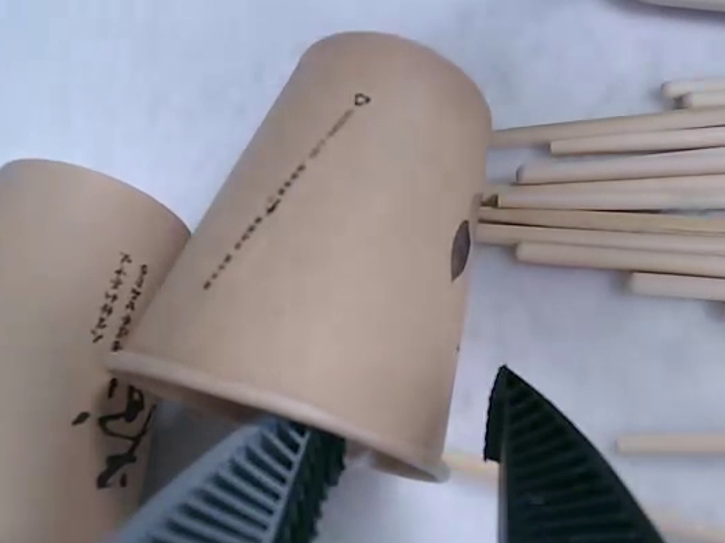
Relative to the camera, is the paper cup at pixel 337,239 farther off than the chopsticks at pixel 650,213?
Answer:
nope
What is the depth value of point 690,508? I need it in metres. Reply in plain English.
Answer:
Point 690,508 has a depth from the camera of 0.139 m.
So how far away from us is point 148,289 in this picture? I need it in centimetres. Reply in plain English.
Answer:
The depth of point 148,289 is 13.5 cm.
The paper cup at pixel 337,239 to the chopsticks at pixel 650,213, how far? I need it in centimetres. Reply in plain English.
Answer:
Between the paper cup at pixel 337,239 and the chopsticks at pixel 650,213, the distance is 8.5 cm.
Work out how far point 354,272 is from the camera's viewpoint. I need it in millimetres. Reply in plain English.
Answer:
The z-distance from the camera to point 354,272 is 109 mm.
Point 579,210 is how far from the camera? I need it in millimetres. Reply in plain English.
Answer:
Point 579,210 sits 153 mm from the camera.
